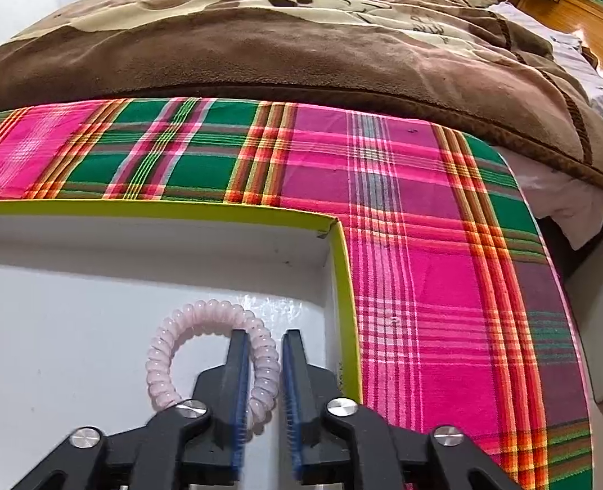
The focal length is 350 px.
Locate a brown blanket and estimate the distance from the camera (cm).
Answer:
[265, 46], 52.3 cm

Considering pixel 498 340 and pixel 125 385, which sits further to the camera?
pixel 498 340

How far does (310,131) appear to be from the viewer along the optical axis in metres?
0.24

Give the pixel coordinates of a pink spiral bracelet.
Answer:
(175, 327)

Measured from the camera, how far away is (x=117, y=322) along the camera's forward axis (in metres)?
0.13

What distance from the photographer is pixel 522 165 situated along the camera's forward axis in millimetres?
553

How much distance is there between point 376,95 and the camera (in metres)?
0.51

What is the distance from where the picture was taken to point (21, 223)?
0.449 feet

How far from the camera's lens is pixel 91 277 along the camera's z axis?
144 millimetres

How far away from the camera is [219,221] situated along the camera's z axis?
142 mm

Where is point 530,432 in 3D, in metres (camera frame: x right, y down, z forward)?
(0.108, 0.083, 0.116)

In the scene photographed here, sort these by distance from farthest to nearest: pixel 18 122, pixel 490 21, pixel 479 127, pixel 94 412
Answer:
pixel 490 21
pixel 479 127
pixel 18 122
pixel 94 412

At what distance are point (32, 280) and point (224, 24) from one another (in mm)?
633

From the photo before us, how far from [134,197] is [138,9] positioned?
28.59 inches

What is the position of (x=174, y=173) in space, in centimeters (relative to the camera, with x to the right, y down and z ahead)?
(-7.6, -4.4, 19.7)

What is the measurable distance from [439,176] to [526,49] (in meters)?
1.09

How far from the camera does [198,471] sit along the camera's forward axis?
5.7 centimetres

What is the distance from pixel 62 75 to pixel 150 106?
41.9 cm

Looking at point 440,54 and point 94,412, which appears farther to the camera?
point 440,54
